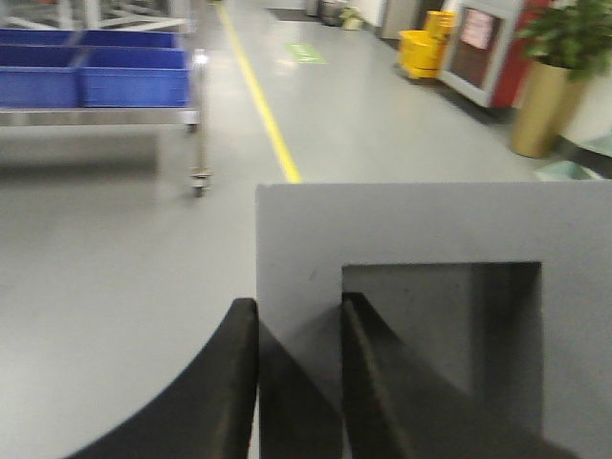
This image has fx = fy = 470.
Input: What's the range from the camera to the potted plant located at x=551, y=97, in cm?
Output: 257.3 centimetres
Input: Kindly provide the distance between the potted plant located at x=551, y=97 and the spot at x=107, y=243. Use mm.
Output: 2359 millimetres
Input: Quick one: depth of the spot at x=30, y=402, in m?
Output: 1.186 metres
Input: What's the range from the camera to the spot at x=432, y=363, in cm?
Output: 13.9 centimetres
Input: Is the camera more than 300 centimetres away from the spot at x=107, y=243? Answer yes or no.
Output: no
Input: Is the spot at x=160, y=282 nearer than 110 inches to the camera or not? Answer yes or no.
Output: yes
